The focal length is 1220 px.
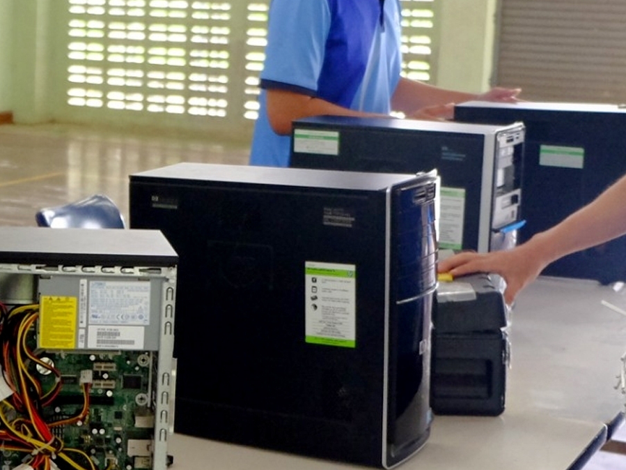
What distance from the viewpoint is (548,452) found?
1732mm

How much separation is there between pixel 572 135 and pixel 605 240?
78 centimetres

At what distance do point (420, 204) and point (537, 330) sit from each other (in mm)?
865

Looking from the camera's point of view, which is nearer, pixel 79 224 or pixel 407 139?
pixel 407 139

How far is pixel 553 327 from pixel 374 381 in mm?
928

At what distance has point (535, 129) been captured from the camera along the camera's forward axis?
110 inches

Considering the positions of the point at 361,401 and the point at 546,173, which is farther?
the point at 546,173

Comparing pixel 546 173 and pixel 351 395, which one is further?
pixel 546 173

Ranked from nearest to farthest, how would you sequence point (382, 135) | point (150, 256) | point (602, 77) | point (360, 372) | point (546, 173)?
1. point (150, 256)
2. point (360, 372)
3. point (382, 135)
4. point (546, 173)
5. point (602, 77)

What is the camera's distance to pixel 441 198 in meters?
2.35

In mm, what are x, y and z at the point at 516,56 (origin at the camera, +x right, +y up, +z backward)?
(1439, 1261, -8640)

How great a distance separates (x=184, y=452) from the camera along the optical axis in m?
1.65

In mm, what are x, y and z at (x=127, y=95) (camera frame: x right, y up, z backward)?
(-1540, 1151, -10031)

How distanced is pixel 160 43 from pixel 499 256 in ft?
26.9

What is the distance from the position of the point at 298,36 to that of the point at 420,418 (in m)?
1.14

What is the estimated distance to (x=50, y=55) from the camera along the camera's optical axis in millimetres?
10204

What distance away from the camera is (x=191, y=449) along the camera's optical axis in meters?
1.66

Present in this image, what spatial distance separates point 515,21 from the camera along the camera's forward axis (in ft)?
28.2

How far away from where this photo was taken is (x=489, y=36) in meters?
8.60

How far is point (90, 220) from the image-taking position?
291cm

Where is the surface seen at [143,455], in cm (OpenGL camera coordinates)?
(-17, -22, -124)

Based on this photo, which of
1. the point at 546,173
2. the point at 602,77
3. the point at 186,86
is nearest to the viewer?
the point at 546,173

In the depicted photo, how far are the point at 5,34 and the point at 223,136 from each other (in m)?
2.07
